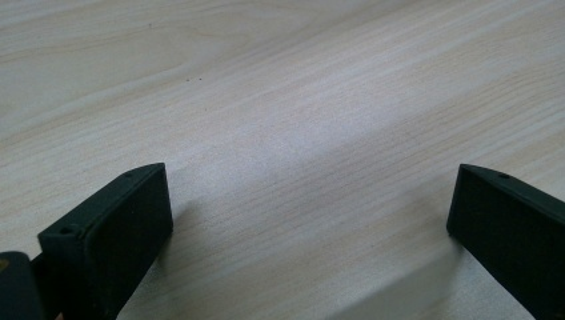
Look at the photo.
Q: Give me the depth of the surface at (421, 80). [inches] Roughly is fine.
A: 5
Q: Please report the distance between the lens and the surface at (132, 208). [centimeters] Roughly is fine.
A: 7
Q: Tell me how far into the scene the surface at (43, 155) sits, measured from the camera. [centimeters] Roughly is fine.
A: 12
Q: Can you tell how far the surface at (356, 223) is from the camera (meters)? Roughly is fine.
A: 0.10
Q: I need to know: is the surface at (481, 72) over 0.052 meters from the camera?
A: Yes
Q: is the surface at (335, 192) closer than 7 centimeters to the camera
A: No
